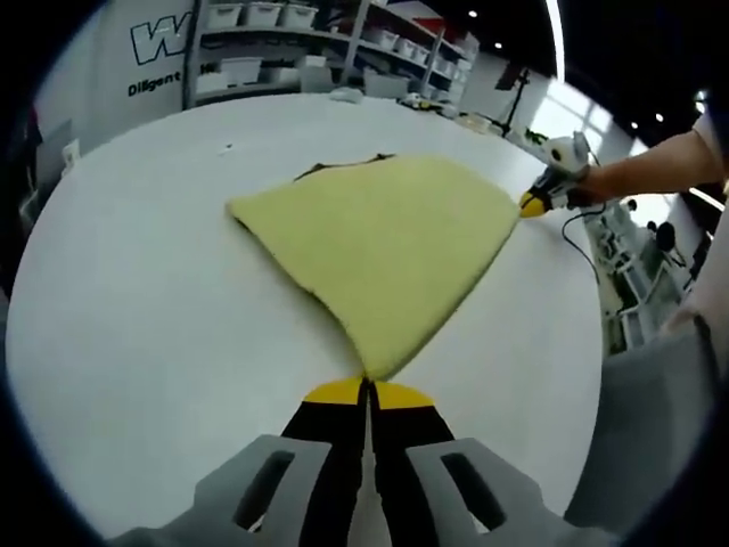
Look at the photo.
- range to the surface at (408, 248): 0.205 meters.
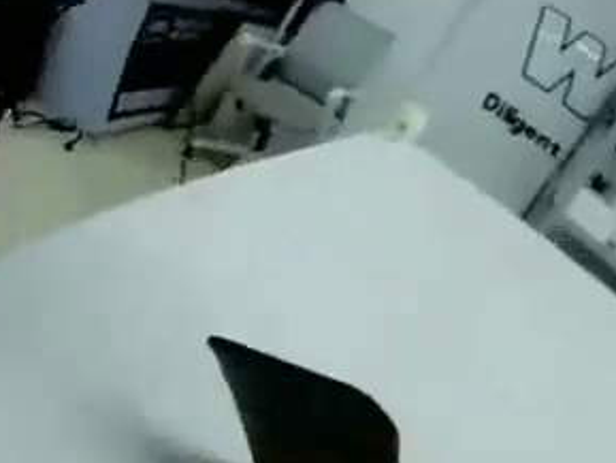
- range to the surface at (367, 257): 0.423 meters.
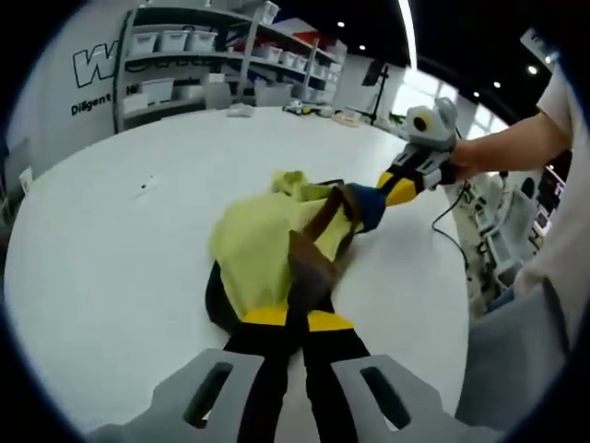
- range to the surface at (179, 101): 1.473 meters.
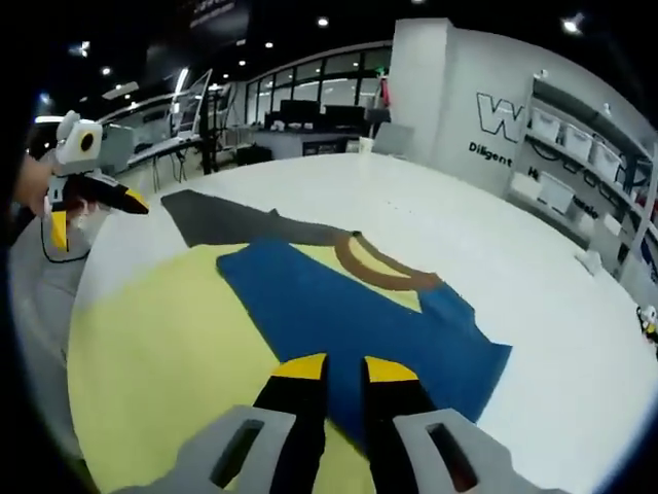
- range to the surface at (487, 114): 1.583 meters.
